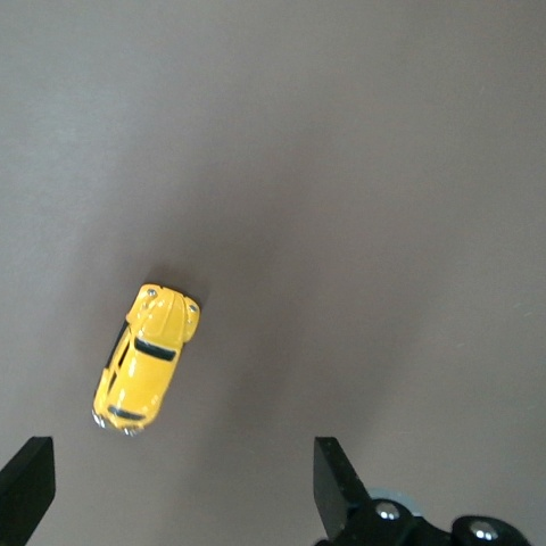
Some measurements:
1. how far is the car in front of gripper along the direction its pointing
Still 134 mm.
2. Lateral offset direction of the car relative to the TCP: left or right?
It's left for the car.
